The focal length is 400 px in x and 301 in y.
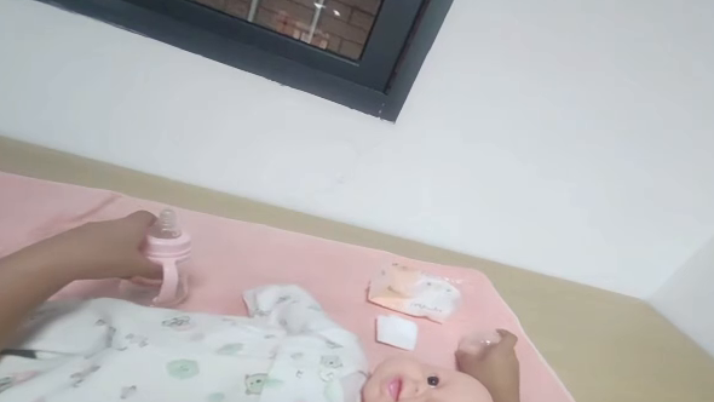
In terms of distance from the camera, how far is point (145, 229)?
39.0 centimetres

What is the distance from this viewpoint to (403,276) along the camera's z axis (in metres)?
0.56

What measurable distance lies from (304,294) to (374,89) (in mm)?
514

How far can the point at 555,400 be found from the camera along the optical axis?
0.40m

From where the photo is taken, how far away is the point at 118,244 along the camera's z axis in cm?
34.7

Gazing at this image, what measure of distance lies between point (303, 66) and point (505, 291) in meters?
0.64

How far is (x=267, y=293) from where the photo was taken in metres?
0.47

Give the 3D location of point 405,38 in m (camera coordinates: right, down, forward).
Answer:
(0.094, -0.369, 0.760)

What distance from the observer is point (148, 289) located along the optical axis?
0.43 metres

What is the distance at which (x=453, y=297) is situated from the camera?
52.5 centimetres

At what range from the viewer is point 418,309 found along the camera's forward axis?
0.52 m

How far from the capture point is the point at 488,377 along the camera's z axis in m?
0.37

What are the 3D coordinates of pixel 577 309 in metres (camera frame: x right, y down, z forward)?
(0.420, 0.275, 0.665)

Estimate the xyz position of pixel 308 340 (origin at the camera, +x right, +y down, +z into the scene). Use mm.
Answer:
(-38, 150, 311)
